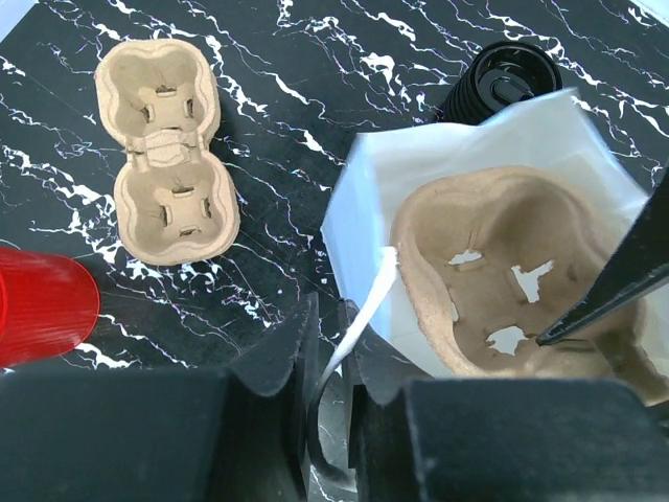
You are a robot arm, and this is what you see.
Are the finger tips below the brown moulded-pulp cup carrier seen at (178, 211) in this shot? Yes
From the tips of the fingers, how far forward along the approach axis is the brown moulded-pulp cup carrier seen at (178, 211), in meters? 0.22 meters
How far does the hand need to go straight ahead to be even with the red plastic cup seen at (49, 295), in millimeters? 115 millimeters
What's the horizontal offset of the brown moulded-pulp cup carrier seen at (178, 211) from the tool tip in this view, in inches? 6 inches left
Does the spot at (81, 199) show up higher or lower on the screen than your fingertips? Higher
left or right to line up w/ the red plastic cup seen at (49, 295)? Left
